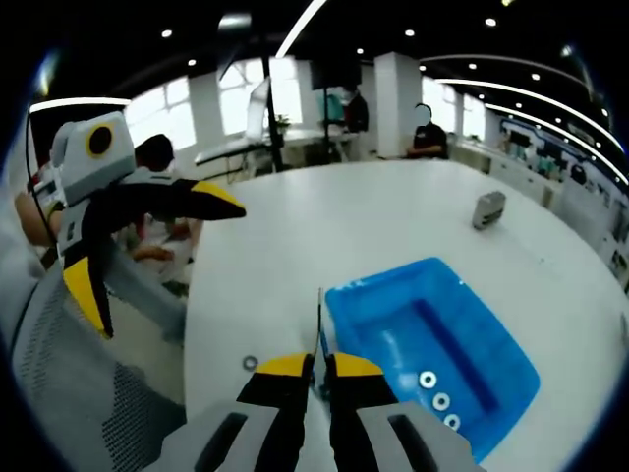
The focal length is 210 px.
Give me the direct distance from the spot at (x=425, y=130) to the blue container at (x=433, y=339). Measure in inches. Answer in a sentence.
From the spot at (x=425, y=130) to the blue container at (x=433, y=339) it is 91.8 in.

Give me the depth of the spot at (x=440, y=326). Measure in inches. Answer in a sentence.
The range from the camera to the spot at (x=440, y=326) is 6.8 in.

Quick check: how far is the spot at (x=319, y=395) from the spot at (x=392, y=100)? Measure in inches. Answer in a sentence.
The spot at (x=392, y=100) lies at a distance from the spot at (x=319, y=395) of about 158.9 in.

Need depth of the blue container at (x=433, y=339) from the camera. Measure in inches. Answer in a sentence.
The camera's distance to the blue container at (x=433, y=339) comes out to 6.5 in.

